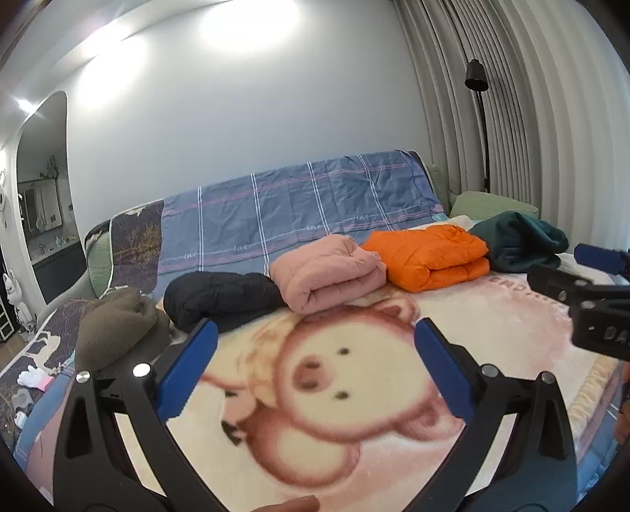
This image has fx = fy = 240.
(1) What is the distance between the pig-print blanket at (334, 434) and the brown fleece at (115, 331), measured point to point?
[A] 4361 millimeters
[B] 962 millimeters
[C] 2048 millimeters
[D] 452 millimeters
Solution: D
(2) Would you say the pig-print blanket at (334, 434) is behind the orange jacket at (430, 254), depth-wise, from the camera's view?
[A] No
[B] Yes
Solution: A
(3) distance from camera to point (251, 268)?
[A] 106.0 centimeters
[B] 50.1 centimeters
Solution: A
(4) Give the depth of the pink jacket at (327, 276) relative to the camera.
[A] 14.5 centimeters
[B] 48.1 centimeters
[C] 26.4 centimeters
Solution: B
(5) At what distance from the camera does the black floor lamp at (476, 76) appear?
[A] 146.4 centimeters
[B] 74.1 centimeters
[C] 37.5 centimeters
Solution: B
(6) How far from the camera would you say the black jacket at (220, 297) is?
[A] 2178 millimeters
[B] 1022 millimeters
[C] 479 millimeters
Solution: C
